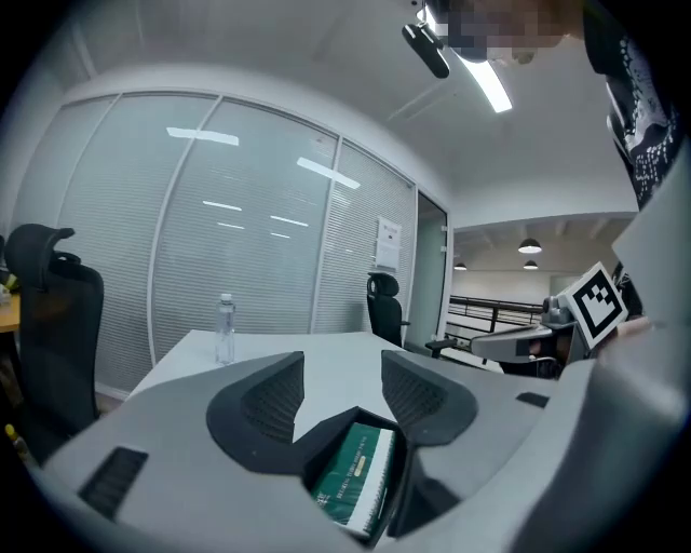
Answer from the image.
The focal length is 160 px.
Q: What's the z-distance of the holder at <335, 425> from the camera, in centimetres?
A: About 21.7 cm.
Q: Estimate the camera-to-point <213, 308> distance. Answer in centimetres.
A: About 82.5 cm.
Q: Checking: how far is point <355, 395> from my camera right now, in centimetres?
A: About 40.1 cm.
